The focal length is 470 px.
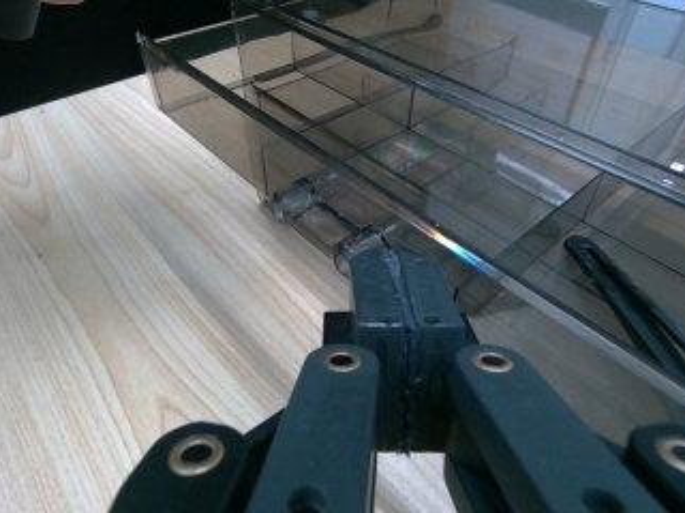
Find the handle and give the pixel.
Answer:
(324, 219)

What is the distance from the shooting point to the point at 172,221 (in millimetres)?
250

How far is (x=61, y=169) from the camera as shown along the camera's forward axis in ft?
0.933

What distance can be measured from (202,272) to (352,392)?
6.84 inches

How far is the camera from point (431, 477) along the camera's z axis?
6.19 inches

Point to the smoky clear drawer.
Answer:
(452,161)

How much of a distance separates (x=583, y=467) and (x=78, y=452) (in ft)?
0.564

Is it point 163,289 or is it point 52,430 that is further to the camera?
point 163,289

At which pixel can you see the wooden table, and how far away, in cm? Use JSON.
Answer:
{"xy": [78, 311], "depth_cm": 20.8}

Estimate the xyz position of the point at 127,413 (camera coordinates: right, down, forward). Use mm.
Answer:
(-80, 59, 174)

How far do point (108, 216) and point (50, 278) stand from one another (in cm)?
4.7

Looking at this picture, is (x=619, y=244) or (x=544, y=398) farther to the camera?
(x=619, y=244)

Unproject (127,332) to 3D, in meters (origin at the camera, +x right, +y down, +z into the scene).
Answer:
(-0.092, 0.032, 0.200)

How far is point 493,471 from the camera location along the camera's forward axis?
56mm

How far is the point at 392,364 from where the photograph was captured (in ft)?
0.262

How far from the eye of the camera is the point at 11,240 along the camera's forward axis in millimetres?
240

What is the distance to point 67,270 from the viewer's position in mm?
226

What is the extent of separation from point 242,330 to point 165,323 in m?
0.034

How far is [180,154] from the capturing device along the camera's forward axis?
0.967 feet

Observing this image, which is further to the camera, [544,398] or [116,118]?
[116,118]
